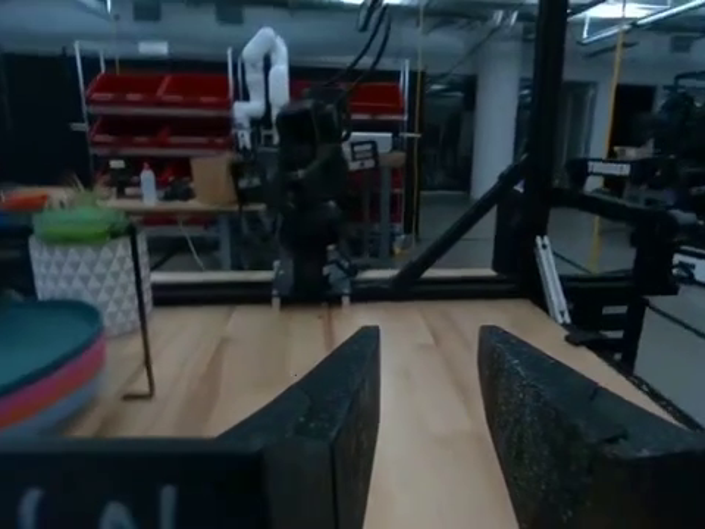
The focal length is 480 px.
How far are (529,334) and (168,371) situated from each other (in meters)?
0.459

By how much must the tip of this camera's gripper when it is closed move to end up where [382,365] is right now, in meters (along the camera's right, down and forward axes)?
(0.016, 0.098, 0.448)

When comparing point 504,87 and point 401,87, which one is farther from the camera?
point 504,87

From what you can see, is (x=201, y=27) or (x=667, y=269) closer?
(x=667, y=269)

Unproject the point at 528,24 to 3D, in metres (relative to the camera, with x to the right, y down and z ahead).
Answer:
(1.719, -2.353, 4.514)

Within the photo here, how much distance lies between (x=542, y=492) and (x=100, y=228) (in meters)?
0.660

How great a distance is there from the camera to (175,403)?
1.569ft

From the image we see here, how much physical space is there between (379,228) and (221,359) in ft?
9.244

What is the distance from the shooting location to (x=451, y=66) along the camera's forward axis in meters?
4.660

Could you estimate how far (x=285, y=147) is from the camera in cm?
59.5

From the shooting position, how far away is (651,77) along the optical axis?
452.1cm

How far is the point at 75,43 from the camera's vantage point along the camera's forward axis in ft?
13.711

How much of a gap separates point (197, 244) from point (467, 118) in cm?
286.6

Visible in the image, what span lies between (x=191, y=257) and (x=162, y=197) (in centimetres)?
62.3

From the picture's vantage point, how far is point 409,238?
3.595 m

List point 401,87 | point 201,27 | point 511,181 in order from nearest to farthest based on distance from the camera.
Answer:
1. point 511,181
2. point 401,87
3. point 201,27

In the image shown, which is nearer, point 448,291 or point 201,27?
point 448,291

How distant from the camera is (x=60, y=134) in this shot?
4.083 m

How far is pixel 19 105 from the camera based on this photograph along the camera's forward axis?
403.4 centimetres

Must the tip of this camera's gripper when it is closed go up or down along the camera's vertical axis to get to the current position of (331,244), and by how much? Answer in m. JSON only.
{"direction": "up", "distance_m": 0.051}

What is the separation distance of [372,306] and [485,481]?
1.346 feet

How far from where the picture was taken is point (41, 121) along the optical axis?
4062 millimetres

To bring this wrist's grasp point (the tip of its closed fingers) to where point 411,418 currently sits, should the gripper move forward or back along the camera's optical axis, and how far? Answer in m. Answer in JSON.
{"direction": "forward", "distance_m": 0.340}

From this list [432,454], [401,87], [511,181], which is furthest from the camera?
[401,87]

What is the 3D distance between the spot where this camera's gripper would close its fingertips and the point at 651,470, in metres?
0.063

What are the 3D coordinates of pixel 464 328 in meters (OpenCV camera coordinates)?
(0.161, 0.091, 0.666)

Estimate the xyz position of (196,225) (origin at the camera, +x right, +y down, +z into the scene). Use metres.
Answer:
(-1.125, -0.282, 3.562)
